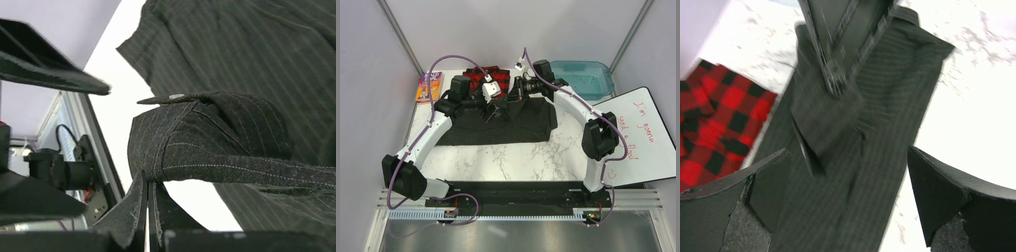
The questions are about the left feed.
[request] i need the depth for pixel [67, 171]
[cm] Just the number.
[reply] 54.4
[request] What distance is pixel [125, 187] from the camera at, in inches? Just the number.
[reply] 20.7
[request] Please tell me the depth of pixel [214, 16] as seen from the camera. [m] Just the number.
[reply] 0.410
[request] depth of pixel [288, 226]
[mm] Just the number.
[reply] 293
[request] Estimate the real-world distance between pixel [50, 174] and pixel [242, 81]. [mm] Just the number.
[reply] 378
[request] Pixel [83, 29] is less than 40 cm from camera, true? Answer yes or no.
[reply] no
